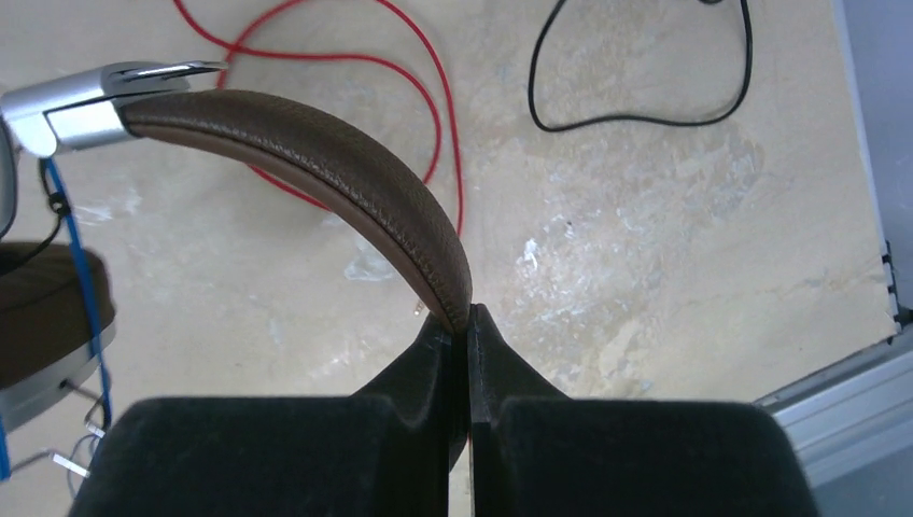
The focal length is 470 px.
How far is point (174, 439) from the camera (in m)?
0.033
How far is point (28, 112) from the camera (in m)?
0.101
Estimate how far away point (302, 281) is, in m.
0.319
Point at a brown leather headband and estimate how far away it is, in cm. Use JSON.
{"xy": [267, 131], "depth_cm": 10.1}
